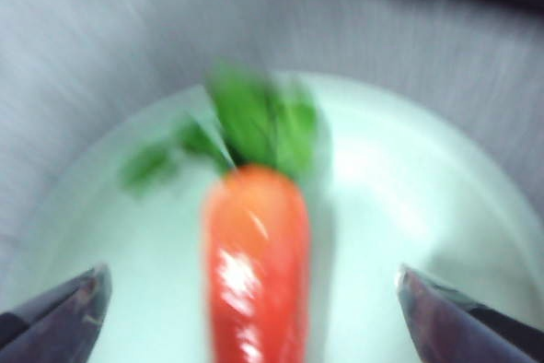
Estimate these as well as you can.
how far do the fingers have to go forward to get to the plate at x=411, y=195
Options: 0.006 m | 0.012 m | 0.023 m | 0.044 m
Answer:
0.044 m
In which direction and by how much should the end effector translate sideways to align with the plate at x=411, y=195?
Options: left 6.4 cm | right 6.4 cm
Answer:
right 6.4 cm
